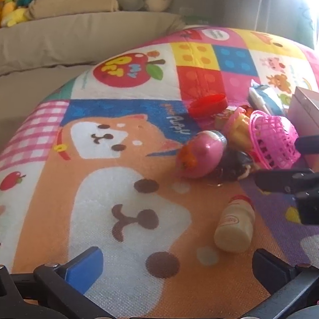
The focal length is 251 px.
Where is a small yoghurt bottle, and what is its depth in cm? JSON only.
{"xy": [234, 227], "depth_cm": 16.1}
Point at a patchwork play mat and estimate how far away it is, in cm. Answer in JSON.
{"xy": [121, 184], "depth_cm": 22.8}
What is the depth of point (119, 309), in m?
0.133
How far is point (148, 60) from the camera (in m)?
0.457
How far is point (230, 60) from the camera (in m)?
0.510
